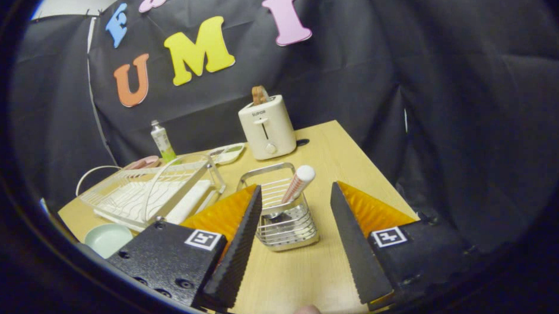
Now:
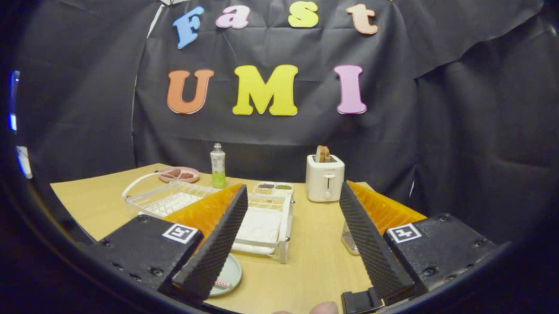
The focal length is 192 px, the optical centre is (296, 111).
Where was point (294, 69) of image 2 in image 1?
[219, 18]
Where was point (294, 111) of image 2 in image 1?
[232, 60]
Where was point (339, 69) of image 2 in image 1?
[267, 3]
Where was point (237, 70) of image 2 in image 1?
[166, 42]
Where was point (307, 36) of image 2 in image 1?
out of view
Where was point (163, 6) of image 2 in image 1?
[94, 18]
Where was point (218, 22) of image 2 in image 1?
[141, 9]
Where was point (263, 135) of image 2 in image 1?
[209, 97]
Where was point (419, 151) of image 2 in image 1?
[398, 73]
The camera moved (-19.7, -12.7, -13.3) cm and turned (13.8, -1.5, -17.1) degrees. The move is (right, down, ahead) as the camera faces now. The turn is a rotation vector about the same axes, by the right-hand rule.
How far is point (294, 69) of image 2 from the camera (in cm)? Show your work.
Match in image 1: (219, 18)
Lens distortion: too large to triangulate
Estimated depth ~ 99.2 cm
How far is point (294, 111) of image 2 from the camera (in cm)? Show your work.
Match in image 1: (232, 60)
Lens distortion: too large to triangulate
Estimated depth ~ 96.6 cm
